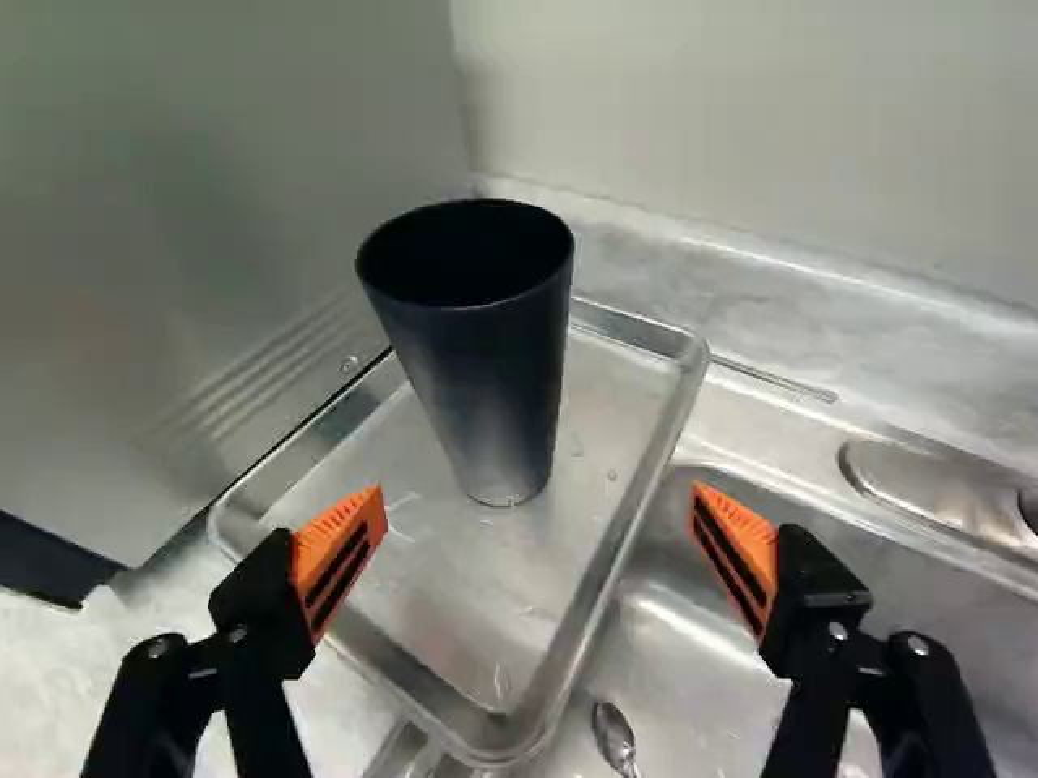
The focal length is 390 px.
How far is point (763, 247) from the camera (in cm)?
29.8
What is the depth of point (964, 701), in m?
0.086
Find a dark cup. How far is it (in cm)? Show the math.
Position in the image: (466, 276)
Edge pixels: (440, 205), (554, 438)
Span in the image = √((554 - 440)² + (438 - 205)²) = 259 px
True span ≈ 13.7 cm
Depth = focal length · true span / span in the image = 390 · 13.7 / 259 = 20.6 cm
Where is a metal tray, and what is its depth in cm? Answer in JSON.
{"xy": [471, 616], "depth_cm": 22.1}
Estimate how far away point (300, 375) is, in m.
0.260
